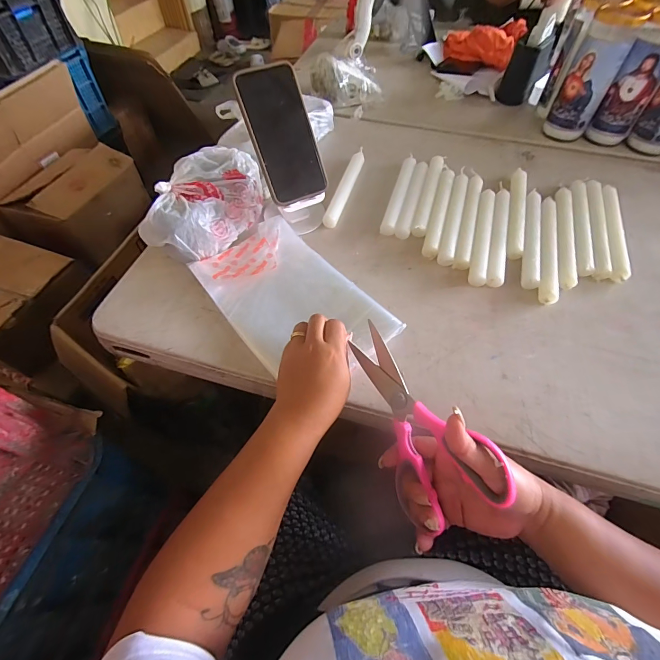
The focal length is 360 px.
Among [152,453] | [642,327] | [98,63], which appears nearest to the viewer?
[642,327]

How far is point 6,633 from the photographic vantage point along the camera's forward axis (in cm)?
42.8

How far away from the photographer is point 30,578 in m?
0.441

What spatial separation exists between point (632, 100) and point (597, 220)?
0.295m

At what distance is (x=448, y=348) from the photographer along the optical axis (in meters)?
0.432

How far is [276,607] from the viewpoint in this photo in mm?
407

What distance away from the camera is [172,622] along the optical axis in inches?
10.11

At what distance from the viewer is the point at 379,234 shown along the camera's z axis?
0.535 meters

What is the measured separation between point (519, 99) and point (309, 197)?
2.007 ft

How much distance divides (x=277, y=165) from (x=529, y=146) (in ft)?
1.664

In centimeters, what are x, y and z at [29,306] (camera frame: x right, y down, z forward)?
(-79.8, -6.3, 94.5)

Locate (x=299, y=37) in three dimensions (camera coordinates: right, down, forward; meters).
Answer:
(-0.124, -1.210, 1.472)

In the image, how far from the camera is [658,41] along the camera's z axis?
559mm

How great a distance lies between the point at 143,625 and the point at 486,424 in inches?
13.52

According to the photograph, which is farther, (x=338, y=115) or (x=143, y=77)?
(x=143, y=77)

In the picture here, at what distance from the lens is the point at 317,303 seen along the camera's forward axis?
1.460 feet

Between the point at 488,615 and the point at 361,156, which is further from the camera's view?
the point at 361,156

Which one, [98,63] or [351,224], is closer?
[351,224]

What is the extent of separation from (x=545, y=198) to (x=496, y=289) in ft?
0.692

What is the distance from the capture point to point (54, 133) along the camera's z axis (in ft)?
4.678

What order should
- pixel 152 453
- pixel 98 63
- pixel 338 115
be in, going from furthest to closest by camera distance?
pixel 98 63
pixel 152 453
pixel 338 115

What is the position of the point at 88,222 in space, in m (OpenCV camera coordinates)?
(-0.857, -0.383, 1.266)

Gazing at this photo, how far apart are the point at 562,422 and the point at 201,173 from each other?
0.556m
